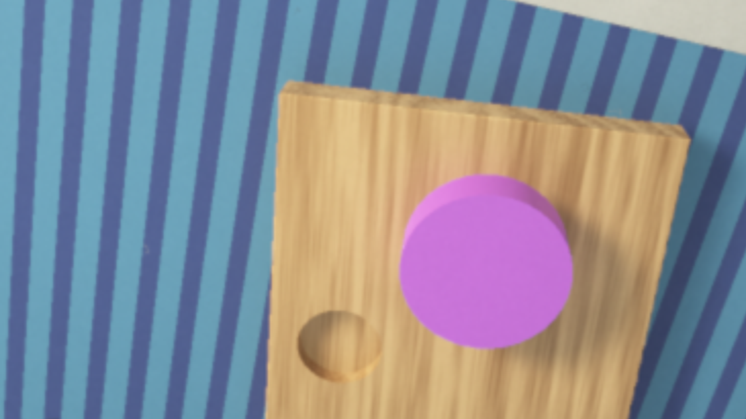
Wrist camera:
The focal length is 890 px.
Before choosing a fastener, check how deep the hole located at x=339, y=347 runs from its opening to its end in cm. 0.6 centimetres.
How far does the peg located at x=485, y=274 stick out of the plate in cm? 1.5 centimetres.
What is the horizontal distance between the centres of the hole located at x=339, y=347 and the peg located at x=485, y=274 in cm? 5.5 centimetres.
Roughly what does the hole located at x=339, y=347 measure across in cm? 2.6 centimetres.
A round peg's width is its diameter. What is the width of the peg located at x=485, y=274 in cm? 4.7 centimetres.
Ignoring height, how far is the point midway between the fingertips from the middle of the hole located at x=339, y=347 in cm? 5.4 centimetres.
